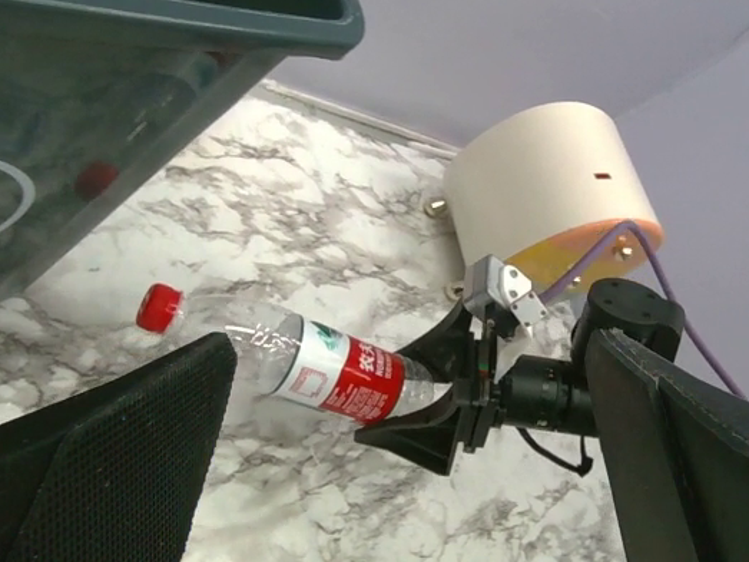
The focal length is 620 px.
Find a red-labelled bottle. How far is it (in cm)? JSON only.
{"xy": [308, 364], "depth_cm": 43.0}
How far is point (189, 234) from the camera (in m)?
0.57
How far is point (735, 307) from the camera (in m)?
0.91
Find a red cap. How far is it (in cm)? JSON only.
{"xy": [161, 304], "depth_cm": 39.1}
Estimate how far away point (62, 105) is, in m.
0.21
